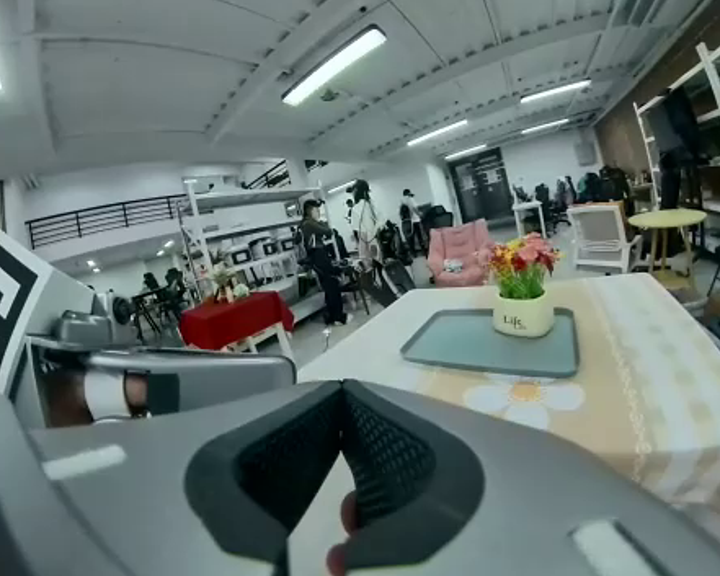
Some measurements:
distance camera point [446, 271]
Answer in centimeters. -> 236.5 centimeters, roughly.
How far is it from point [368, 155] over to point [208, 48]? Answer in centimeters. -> Estimated: 397.8 centimeters.
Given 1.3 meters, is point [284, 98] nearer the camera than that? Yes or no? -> No.
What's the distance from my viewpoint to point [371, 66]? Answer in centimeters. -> 214.2 centimeters or so.
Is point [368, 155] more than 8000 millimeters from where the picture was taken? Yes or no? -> No.
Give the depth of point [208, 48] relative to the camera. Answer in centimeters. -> The camera is 122.6 centimeters from point [208, 48].
